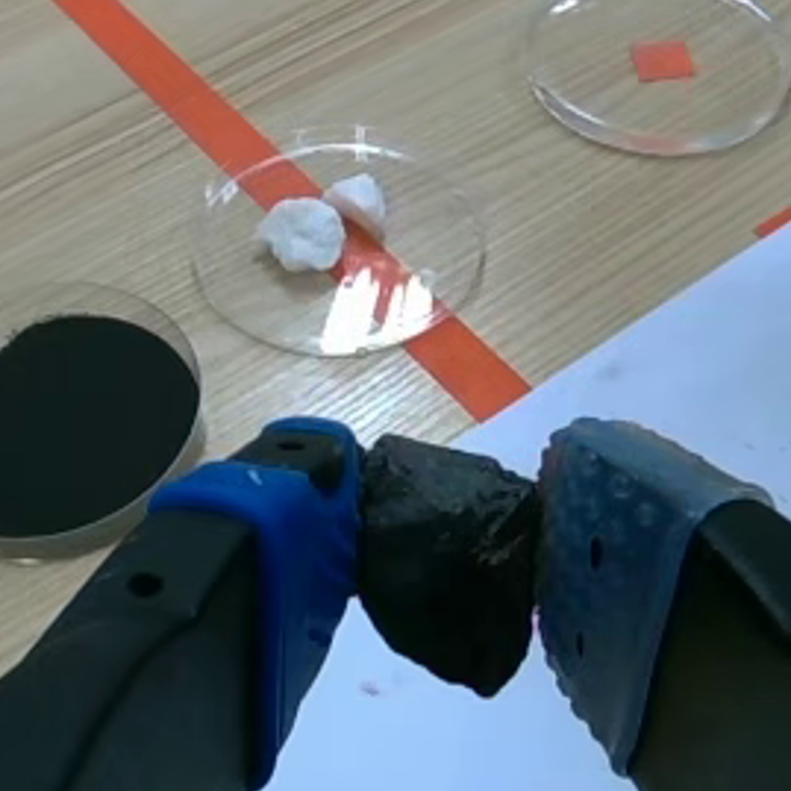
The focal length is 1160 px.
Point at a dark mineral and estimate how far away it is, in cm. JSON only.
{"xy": [448, 521], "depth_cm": 14.5}
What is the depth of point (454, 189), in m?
0.38
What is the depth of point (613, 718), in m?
0.13
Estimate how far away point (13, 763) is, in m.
0.08
